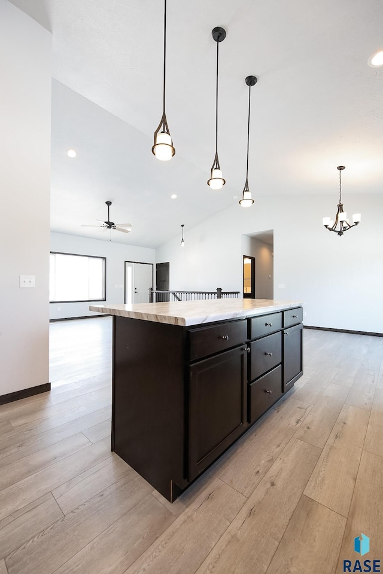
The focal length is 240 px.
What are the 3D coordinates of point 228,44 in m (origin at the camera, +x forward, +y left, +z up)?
(2.15, -0.33, 2.19)

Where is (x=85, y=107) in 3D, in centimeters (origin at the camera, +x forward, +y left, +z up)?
(348, 155, 263)

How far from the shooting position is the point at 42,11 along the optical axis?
2.12 metres

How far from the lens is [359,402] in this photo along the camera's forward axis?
2234mm

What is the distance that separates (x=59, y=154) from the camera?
14.2 ft

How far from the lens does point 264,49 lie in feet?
7.07

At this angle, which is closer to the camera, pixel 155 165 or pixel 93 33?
pixel 93 33

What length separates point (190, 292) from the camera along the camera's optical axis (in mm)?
6469

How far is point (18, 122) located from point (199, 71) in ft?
6.06

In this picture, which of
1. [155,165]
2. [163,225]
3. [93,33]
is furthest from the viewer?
[163,225]

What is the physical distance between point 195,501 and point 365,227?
240 inches

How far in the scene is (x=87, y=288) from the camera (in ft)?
26.3

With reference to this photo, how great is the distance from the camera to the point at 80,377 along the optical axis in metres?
2.79

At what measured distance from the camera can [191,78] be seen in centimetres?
257

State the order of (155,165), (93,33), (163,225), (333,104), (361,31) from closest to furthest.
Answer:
(361,31), (93,33), (333,104), (155,165), (163,225)

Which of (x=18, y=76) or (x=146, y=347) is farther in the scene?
(x=18, y=76)

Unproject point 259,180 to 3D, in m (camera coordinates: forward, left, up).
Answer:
(5.41, -1.54, 2.41)

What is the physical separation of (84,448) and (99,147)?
462 cm

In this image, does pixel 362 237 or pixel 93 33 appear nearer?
pixel 93 33

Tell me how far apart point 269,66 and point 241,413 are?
3.08m

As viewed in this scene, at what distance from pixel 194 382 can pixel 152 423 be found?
37cm

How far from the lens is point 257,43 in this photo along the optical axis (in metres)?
2.12

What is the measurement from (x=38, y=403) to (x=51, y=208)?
517 cm
